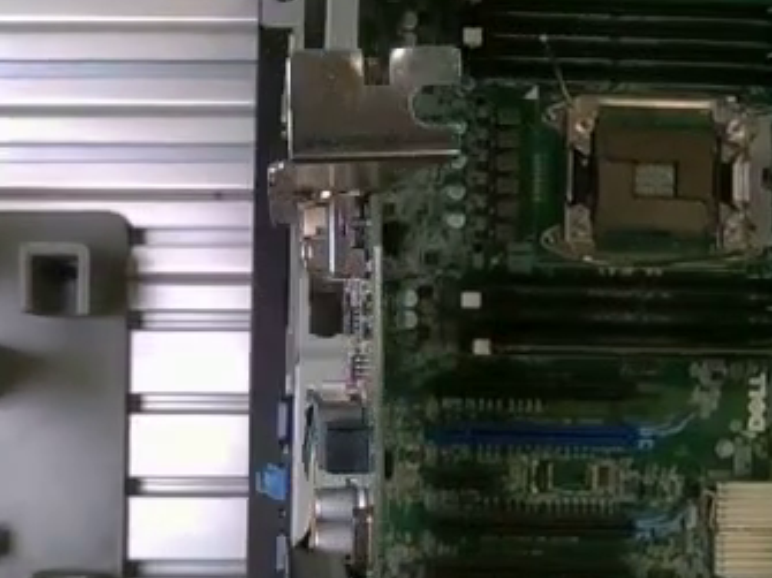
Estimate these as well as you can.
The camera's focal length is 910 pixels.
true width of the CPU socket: 8 centimetres
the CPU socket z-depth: 40 centimetres
